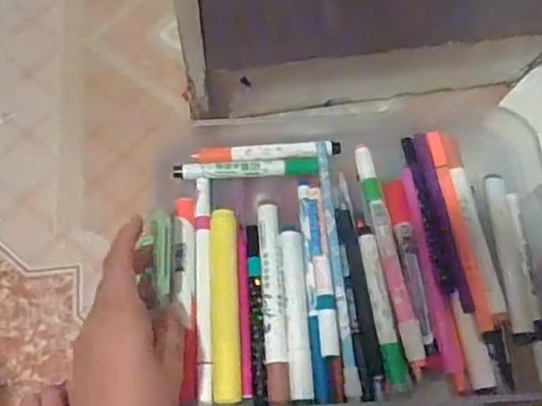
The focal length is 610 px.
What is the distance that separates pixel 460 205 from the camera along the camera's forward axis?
0.449 metres

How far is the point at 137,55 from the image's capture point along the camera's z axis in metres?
0.584

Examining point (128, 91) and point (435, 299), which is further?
point (128, 91)

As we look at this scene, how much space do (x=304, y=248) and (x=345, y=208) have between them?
0.042 meters

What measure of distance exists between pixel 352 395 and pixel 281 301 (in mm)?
78

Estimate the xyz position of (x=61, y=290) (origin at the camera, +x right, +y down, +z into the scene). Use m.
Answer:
(-0.165, 0.069, 0.485)

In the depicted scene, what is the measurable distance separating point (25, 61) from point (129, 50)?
0.317ft

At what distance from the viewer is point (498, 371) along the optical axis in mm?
409

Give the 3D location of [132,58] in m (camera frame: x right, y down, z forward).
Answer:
(-0.131, -0.137, 0.583)

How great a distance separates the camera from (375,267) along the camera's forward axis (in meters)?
0.431

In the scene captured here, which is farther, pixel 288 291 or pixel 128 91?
pixel 128 91

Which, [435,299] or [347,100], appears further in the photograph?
[347,100]

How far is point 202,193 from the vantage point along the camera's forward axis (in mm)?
468

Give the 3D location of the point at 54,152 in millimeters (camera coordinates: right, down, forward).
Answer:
(-189, -44, 543)

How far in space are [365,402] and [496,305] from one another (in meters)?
0.112

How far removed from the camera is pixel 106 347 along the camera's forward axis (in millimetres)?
346

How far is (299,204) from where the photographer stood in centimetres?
47.1

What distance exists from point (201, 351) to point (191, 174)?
0.135 metres

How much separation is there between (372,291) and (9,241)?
295 mm

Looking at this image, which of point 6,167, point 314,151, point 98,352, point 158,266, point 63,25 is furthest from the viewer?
point 63,25

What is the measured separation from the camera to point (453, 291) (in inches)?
16.58

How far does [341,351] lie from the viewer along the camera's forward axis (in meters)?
0.414

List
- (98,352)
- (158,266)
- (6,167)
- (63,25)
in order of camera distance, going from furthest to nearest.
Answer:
1. (63,25)
2. (6,167)
3. (158,266)
4. (98,352)
